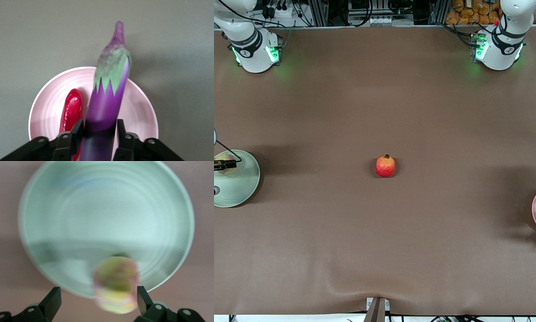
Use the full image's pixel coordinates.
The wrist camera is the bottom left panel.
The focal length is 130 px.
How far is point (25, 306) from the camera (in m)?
0.291
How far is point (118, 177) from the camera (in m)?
0.148
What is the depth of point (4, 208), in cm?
18.2
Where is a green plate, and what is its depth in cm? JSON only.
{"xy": [100, 211], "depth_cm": 17.0}
